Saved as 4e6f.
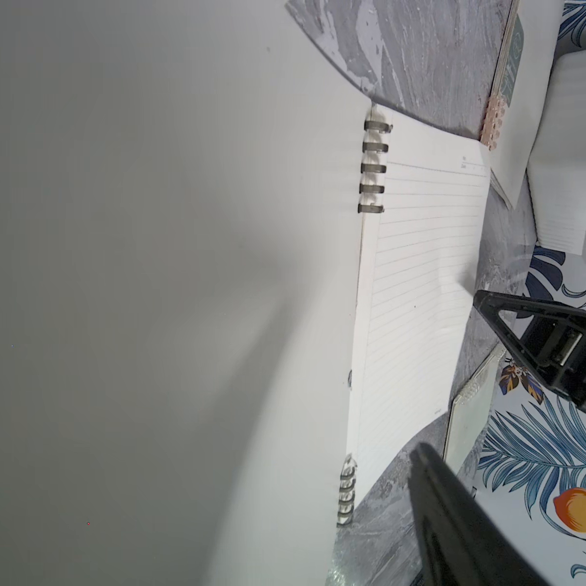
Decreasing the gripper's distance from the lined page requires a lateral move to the right.
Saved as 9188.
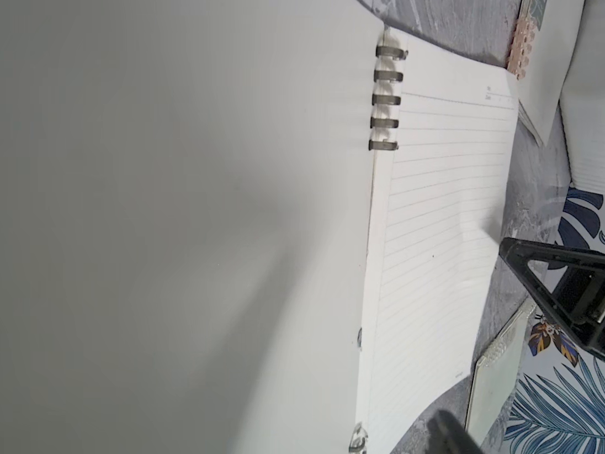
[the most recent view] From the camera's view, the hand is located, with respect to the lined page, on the left.
